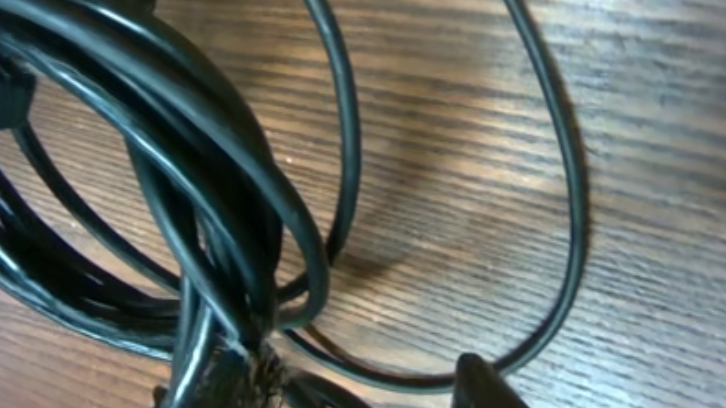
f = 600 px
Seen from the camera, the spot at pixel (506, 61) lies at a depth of 0.131 metres.
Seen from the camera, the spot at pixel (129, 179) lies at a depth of 0.206 metres.
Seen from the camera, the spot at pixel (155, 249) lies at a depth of 0.208 metres.
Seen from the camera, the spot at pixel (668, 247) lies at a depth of 0.125 metres.
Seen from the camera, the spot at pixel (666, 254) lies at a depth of 0.125 metres.
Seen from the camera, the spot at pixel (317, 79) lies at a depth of 0.157 metres.
